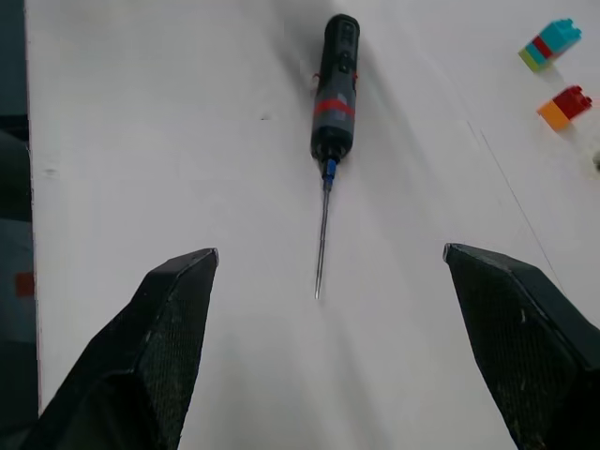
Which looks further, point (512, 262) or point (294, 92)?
point (294, 92)

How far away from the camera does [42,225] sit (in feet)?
0.71

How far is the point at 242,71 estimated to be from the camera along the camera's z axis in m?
0.30

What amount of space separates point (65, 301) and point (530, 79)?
508 millimetres

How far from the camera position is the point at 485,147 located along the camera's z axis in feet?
1.18

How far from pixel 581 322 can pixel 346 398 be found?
0.604 ft

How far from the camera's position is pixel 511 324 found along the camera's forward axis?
0.07m

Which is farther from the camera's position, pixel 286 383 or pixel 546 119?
pixel 546 119

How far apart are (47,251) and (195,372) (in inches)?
6.97

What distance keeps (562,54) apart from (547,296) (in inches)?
19.68

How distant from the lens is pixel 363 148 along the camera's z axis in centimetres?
31.0

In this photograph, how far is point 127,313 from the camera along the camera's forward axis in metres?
0.07

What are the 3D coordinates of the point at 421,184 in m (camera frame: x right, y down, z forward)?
(0.107, -0.037, 0.314)

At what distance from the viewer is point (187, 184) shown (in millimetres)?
250

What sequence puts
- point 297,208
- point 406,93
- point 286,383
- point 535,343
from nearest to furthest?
point 535,343 → point 286,383 → point 297,208 → point 406,93

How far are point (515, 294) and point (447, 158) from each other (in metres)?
0.29

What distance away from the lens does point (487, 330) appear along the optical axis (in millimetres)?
80

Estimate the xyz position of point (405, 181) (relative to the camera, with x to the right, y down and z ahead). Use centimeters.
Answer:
(9.2, -3.9, 30.9)

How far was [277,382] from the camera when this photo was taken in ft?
0.69

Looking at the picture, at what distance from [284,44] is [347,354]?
0.870 ft

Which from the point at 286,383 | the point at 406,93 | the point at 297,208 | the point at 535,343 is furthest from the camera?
the point at 406,93

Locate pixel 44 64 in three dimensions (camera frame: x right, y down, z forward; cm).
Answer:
(-17.9, -11.6, 25.8)
